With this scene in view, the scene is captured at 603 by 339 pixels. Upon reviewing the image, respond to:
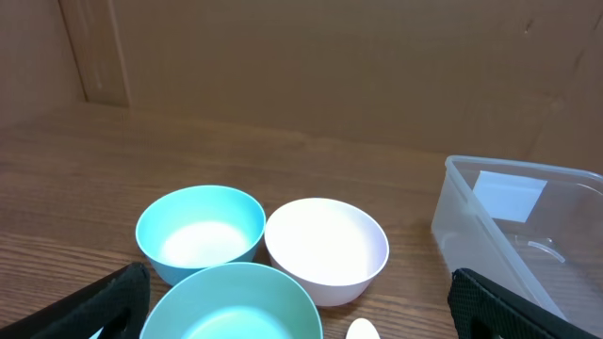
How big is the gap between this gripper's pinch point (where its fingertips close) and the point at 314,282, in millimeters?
159

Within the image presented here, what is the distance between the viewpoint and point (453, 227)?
326mm

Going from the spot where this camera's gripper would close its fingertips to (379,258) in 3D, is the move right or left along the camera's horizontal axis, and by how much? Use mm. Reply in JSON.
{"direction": "right", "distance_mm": 72}

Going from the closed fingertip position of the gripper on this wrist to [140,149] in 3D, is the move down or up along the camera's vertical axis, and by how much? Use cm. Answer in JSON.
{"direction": "up", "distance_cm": 6.9}

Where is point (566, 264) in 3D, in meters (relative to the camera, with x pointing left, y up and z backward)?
(-0.313, -0.111, -0.359)

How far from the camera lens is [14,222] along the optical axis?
0.33m

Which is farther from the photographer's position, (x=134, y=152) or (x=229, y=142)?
(x=229, y=142)

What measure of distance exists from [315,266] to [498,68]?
1.543 feet

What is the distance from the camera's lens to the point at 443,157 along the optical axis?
0.59 meters

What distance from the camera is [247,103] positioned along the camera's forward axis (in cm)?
60.5

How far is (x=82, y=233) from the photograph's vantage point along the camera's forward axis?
12.86 inches

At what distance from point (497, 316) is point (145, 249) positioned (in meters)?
0.27

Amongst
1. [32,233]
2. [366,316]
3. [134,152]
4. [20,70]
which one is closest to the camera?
[366,316]

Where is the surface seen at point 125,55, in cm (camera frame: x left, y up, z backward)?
(34.2, 22.4, -58.6)

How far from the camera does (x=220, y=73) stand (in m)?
0.58

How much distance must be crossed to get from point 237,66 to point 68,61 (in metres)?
0.34

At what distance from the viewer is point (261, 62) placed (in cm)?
56.2

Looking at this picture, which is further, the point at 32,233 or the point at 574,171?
the point at 574,171

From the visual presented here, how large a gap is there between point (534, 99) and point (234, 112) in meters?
0.56

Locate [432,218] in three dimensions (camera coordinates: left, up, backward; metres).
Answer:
(-0.176, -0.065, -0.413)

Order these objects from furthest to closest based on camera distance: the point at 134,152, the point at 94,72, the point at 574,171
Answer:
the point at 94,72 → the point at 134,152 → the point at 574,171

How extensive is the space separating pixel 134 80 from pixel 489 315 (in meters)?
0.69

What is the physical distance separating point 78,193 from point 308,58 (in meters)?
0.41

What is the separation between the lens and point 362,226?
0.33 meters

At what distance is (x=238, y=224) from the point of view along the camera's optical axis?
349mm

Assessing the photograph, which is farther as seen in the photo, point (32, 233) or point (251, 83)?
point (251, 83)

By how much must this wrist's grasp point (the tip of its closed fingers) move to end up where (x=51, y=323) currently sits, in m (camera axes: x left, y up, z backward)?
(0.049, 0.004, 0.036)
